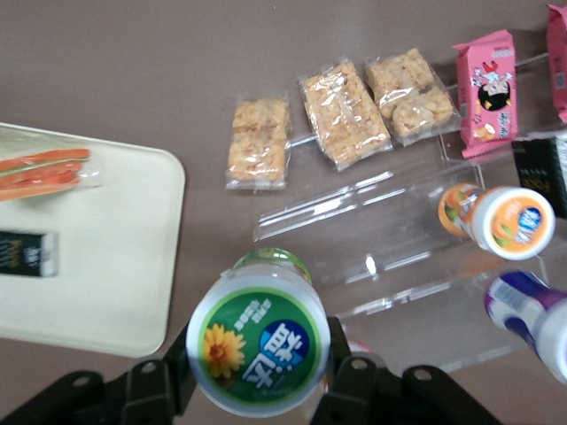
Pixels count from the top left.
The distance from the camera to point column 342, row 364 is 10.6 centimeters.
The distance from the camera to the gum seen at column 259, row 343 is 12.7 centimeters.
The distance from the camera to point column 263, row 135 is 37.2 centimeters.
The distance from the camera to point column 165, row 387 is 9.6 centimeters.
